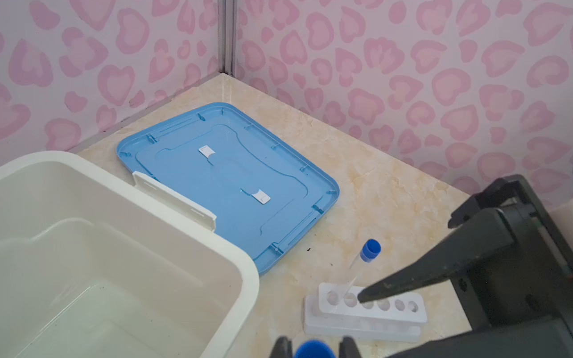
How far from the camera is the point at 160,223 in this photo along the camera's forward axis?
258 millimetres

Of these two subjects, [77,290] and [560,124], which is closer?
[77,290]

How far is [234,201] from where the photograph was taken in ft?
1.62

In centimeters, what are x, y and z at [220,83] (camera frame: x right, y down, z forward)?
(-15.7, -21.5, 74.2)

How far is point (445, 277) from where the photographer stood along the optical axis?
15.0 cm

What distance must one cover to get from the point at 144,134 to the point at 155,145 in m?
0.03

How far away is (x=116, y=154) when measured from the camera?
0.53 metres

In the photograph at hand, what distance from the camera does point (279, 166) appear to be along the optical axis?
1.856 ft

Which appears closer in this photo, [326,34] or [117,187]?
[117,187]

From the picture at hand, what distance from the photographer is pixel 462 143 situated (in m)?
0.63

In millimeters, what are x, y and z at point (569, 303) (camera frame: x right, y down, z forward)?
(128, 52, 122)

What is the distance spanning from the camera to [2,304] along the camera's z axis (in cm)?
29.7

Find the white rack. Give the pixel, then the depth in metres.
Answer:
[363, 314], 0.350 metres

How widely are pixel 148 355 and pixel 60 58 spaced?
421mm

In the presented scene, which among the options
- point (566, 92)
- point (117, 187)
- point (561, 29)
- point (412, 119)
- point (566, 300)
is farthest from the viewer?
point (412, 119)

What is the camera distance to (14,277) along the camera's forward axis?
297 millimetres

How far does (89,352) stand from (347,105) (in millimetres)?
627

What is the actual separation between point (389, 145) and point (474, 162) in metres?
0.19
